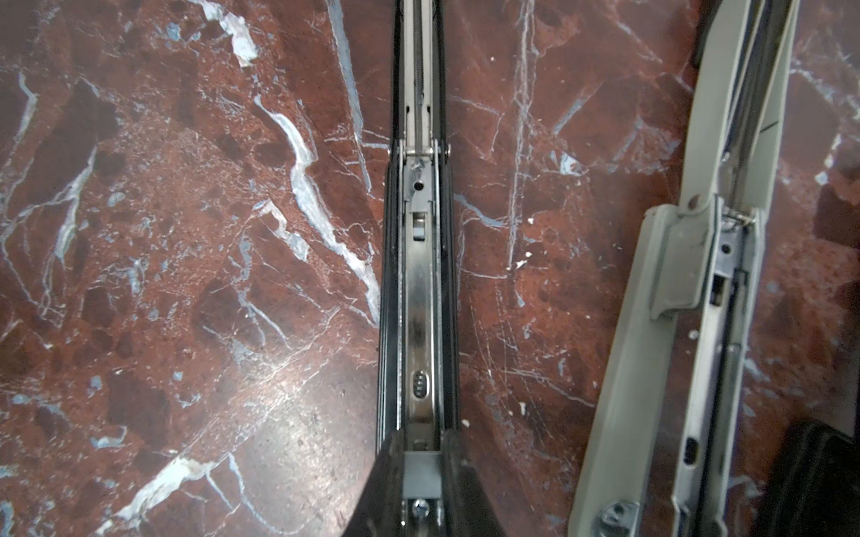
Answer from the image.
right or left: where does the grey stapler at [661, 326] have to go to get to the black stapler at [419, 302]?
A: left B: right
Answer: A
Would a 2.6 inches advance of the gripper push its fingertips past the spot where they're even with the grey stapler at [661, 326]?
A: No B: Yes
Answer: B
